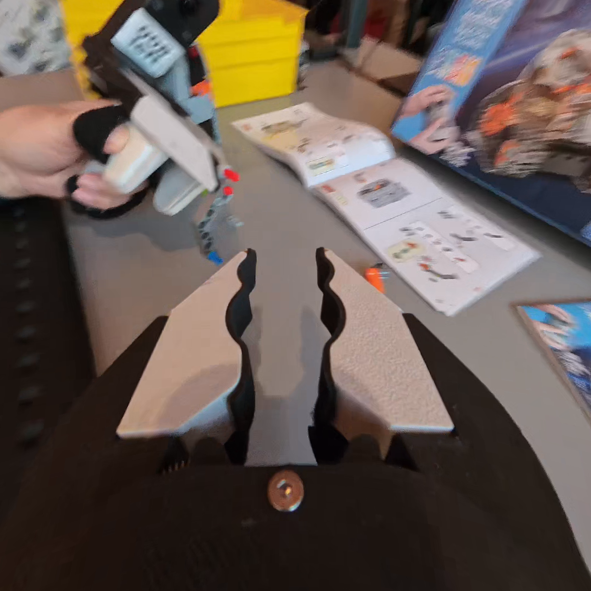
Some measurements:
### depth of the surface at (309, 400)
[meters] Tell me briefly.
The surface at (309, 400) is at a depth of 0.192 m.

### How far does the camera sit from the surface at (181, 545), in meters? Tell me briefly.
From the viewpoint of this photo, the surface at (181, 545) is 0.046 m away.

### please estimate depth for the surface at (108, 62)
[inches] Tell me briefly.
Looking through the camera, the surface at (108, 62) is about 6.5 in away.

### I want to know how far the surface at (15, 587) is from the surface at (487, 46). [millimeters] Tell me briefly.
The 3D distance between the surface at (15, 587) and the surface at (487, 46) comes to 422 mm.

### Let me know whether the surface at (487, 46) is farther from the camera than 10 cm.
Yes

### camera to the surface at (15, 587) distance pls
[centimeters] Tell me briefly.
In camera coordinates, the surface at (15, 587) has a depth of 4.5 cm.

